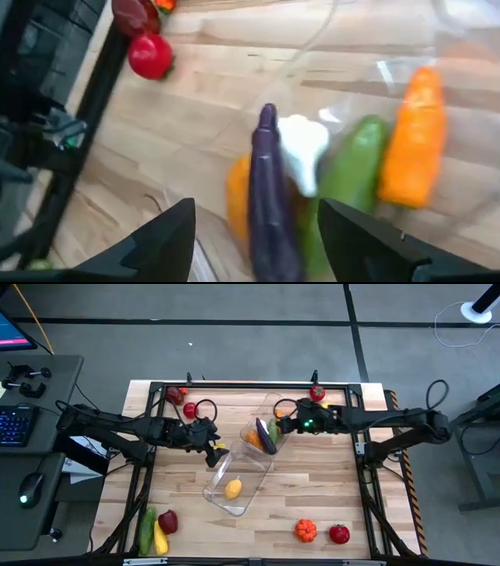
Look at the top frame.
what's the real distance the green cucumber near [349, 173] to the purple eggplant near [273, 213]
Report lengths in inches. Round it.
3 inches
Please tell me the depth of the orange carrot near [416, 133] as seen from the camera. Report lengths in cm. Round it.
22 centimetres
